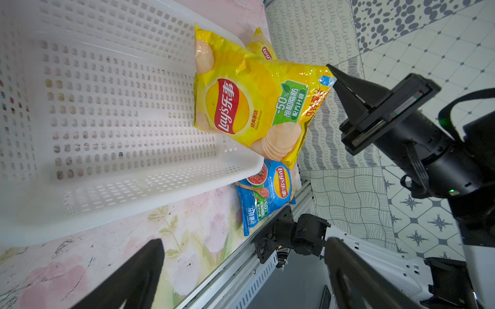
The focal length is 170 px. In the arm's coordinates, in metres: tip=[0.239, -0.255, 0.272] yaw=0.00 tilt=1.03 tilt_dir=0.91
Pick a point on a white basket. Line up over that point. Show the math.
White basket: pixel (105, 152)
Where the gripper would land: (125, 219)
Gap right in the picture ≈ -0.041 m
Gap up in the picture ≈ 0.090 m
Picture right, in the arm's axes = (cos(yaw), sin(yaw)) = (cos(0.00), sin(0.00)) = (1.000, 0.000)
Picture up, in the arm's axes = (-sin(yaw), cos(yaw)) = (0.000, 1.000)
Move = gap right · picture right + gap up · picture up = -0.041 · (1.000, 0.000) + 0.090 · (0.000, 1.000) = (-0.041, 0.090) m
New position = tip + move = (0.239, -0.255) + (-0.041, 0.090) = (0.198, -0.165) m
Distance to move = √((-0.041)² + 0.090²) = 0.099 m
Lined up already (within 0.02 m)? 0.099 ≥ 0.02, so no
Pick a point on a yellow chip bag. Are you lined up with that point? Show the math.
Yellow chip bag: pixel (260, 99)
Where the gripper would land: (125, 219)
Gap right in the picture ≈ 0.073 m
Gap up in the picture ≈ 0.136 m
Picture right, in the arm's axes = (cos(yaw), sin(yaw)) = (cos(0.00), sin(0.00)) = (1.000, 0.000)
Picture up, in the arm's axes = (-sin(yaw), cos(yaw)) = (0.000, 1.000)
Move = gap right · picture right + gap up · picture up = 0.073 · (1.000, 0.000) + 0.136 · (0.000, 1.000) = (0.073, 0.136) m
New position = tip + move = (0.239, -0.255) + (0.073, 0.136) = (0.312, -0.119) m
Distance to move = √(0.073² + 0.136²) = 0.154 m
Lined up (within 0.02 m)? 0.154 ≥ 0.02, so no
